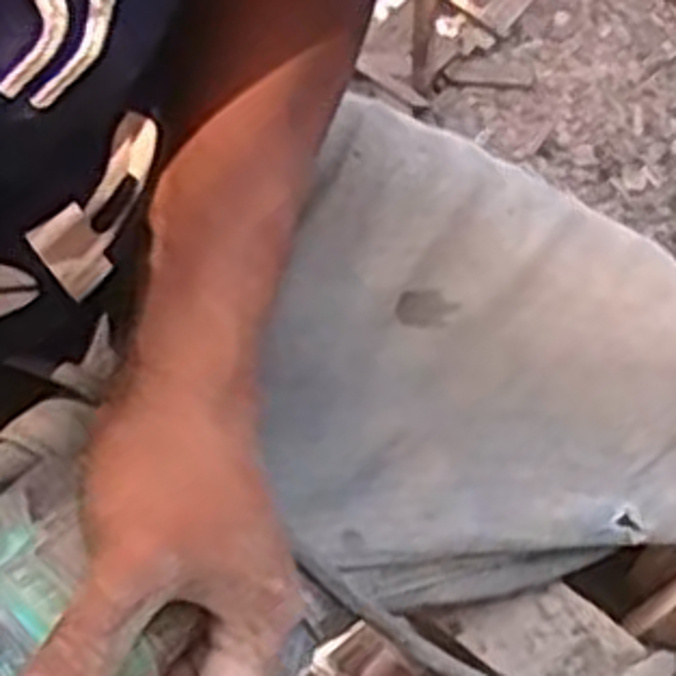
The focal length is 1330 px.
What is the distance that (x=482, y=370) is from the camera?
54.7 cm

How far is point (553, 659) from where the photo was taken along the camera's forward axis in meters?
0.58

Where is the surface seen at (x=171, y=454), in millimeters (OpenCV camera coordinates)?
(-51, 36, 415)

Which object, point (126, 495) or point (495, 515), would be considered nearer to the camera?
point (126, 495)

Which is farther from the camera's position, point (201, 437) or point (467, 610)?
point (467, 610)

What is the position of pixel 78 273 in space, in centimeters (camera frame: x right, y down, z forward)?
(-7.8, -2.0, 40.7)

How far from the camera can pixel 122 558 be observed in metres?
0.40

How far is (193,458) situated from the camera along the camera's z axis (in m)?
0.42

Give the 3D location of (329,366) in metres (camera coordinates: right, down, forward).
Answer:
(-0.003, 0.011, 0.534)

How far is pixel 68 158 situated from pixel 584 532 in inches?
11.74

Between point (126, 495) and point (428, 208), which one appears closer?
point (126, 495)

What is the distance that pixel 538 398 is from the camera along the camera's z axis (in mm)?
552

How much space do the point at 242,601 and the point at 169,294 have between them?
0.338 feet

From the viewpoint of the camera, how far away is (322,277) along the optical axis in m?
0.53

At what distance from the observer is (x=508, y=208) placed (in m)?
0.57

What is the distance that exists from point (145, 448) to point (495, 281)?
0.20 m

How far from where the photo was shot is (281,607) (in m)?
0.43

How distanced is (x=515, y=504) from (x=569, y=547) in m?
0.03

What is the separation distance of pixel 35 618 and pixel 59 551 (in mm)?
22

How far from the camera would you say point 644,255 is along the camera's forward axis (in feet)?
1.99
